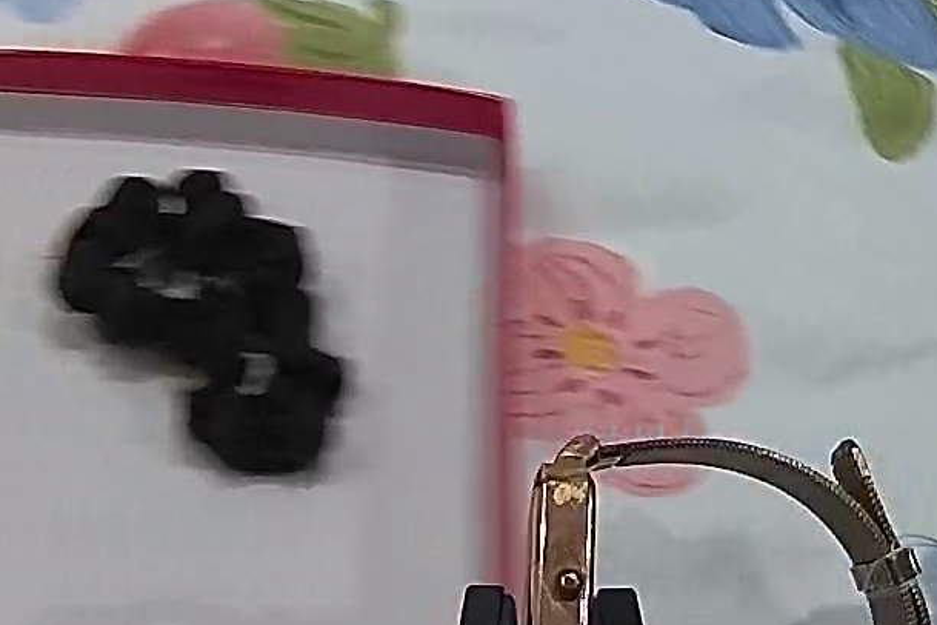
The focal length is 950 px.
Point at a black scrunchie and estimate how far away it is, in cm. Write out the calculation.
Position in the image: (174, 271)
Edge pixels: (172, 364), (301, 240)
Size in pixels = √((301 − 172)² + (364 − 240)²) = 179 px
Real size ≈ 4.4 cm
Depth = focal length × real size / size in pixels = 950 × 4.4 / 179 = 23.4 cm
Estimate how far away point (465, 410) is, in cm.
23.4
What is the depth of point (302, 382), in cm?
21.2
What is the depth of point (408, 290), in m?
0.25
